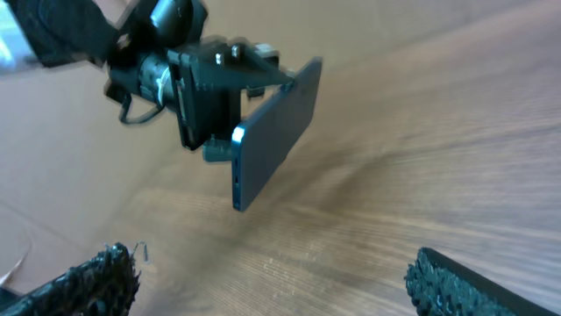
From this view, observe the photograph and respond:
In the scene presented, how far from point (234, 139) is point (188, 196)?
0.505 meters

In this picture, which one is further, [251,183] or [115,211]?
[115,211]

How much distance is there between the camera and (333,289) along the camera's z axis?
28.5 cm

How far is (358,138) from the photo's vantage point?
16.94 inches

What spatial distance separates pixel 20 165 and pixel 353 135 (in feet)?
2.723

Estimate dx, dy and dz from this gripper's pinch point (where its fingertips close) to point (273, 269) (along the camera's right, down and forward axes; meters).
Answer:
(-0.006, 0.104, 0.253)

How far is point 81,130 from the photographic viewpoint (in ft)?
2.682

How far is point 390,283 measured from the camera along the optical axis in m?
0.257

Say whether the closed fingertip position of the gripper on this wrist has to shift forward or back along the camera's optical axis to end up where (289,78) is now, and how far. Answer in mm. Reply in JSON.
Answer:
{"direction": "forward", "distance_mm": 126}

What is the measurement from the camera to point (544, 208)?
0.744 ft

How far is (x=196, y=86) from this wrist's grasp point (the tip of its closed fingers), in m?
0.178

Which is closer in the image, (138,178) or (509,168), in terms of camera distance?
(509,168)

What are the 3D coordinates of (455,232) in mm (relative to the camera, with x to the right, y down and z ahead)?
(160, 68, 254)

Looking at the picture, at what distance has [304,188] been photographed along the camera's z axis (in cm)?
42.2

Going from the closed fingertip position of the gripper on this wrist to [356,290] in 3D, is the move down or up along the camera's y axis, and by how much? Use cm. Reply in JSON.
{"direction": "down", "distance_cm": 9.3}

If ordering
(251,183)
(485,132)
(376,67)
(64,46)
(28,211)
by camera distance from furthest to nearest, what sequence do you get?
(28,211) → (376,67) → (485,132) → (64,46) → (251,183)

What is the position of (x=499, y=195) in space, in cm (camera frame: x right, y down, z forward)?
(20.0, 3.5, 25.4)

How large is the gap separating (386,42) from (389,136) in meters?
0.268

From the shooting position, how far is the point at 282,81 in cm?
21.9

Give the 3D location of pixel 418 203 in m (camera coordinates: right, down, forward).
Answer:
(0.147, 0.048, 0.295)

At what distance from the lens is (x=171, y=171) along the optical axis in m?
0.831

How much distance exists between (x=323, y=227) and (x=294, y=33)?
479 millimetres

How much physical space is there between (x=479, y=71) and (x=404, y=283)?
303 millimetres

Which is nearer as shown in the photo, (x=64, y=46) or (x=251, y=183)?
(x=251, y=183)

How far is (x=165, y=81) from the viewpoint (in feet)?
0.862

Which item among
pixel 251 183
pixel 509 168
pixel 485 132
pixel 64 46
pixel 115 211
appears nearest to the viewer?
pixel 251 183

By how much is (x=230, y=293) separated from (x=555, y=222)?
1.100 ft
